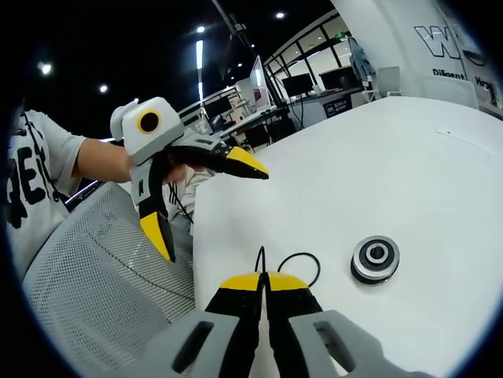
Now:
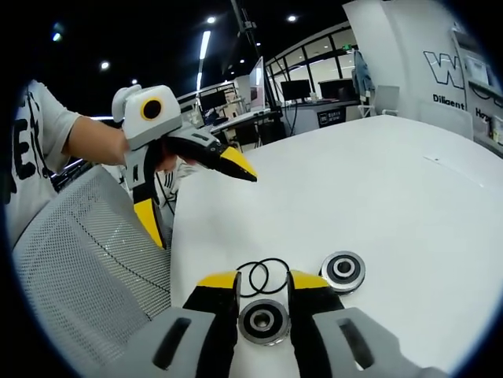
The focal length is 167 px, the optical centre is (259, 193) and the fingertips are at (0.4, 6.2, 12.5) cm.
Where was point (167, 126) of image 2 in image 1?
[168, 136]
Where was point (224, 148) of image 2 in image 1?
[229, 149]
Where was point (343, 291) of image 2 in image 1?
[377, 279]
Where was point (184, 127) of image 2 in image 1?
[186, 135]
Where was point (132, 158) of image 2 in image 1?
[137, 173]
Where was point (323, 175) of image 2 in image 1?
[339, 162]
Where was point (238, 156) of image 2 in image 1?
[246, 155]
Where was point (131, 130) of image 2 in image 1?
[132, 145]
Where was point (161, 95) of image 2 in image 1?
[156, 106]
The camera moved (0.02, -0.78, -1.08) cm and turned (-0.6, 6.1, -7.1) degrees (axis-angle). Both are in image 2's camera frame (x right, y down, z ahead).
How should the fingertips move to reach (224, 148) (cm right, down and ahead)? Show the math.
Match in image 1: (229, 149)
Lens distortion: small
Without the rotation = (229, 149) rotated by (0.6, -6.1, 7.1) degrees = (216, 141)
Parallax in x = 216 - 224 = -8 px, too small to triangulate
Depth by eye ≈ 18.1 cm
Right of the camera ≈ -3.9 cm
Down from the camera ≈ -5.1 cm
Offset = (right, down, depth) - fingertips = (-3.9, -5.1, 18.1) - (0.4, 6.2, 12.5) = (-4.3, -11.3, 5.6) cm
Would the fingertips close on that exact spot? no
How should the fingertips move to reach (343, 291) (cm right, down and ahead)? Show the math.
Match in image 1: (377, 279)
Lens distortion: too large to triangulate
Depth by eye ≈ 10.8 cm
Right of the camera ≈ 7.0 cm
Down from the camera ≈ 8.1 cm
Offset = (right, down, depth) - fingertips = (7.0, 8.1, 10.8) - (0.4, 6.2, 12.5) = (6.6, 1.9, -1.7) cm
Would the fingertips close on that exact spot? no
